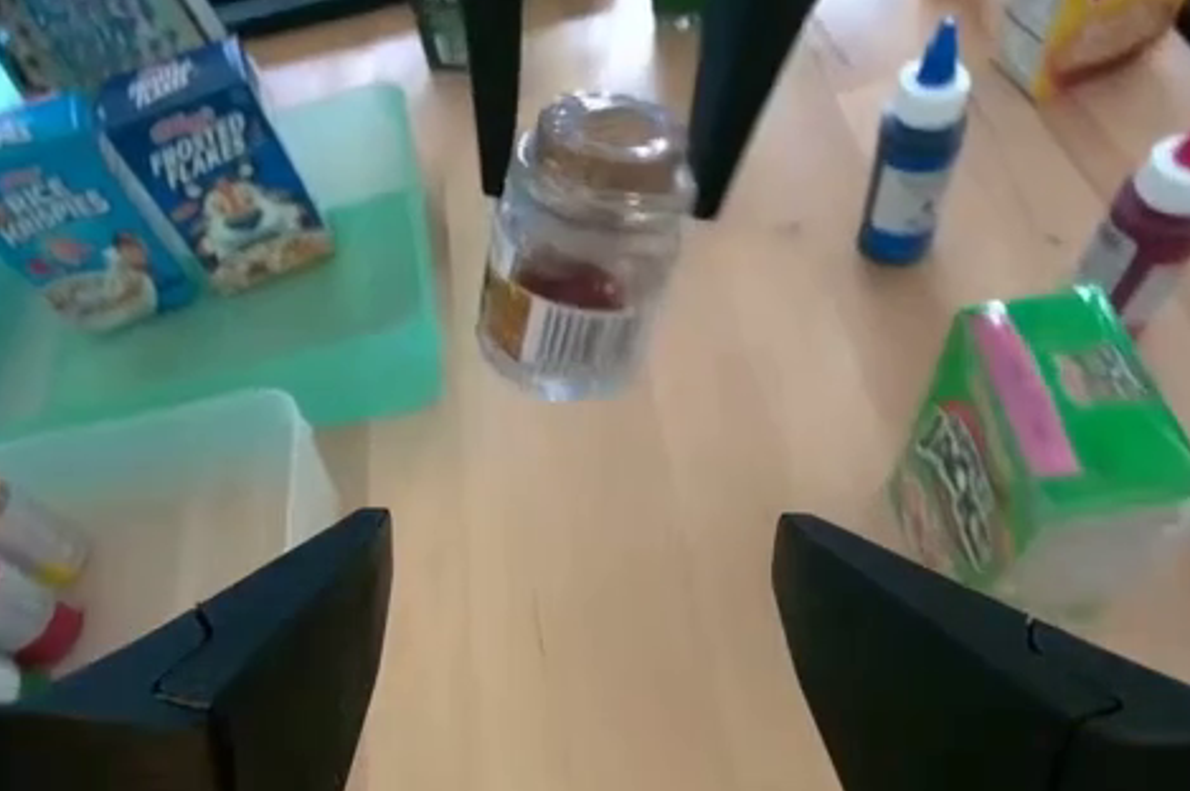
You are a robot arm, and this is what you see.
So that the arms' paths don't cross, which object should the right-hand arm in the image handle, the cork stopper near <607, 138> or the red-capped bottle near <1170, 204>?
the red-capped bottle
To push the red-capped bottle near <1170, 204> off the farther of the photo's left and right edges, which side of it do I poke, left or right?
right
